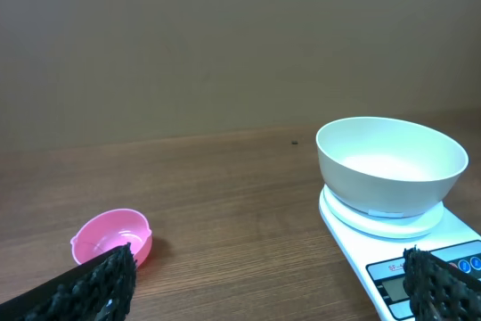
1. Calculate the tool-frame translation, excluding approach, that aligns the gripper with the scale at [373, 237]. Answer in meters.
Move 0.106 meters to the right and 0.139 meters down.
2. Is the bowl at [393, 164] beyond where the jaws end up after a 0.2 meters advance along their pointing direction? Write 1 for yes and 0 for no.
1
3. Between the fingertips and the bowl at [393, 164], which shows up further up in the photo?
The bowl at [393, 164] is further up in the photo.
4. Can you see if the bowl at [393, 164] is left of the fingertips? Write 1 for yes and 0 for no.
0
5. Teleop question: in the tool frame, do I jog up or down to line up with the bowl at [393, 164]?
In the tool frame, the vertical direction toward the bowl at [393, 164] is down.
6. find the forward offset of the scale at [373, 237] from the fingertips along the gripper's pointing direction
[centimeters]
The scale at [373, 237]: 17.3 centimeters.
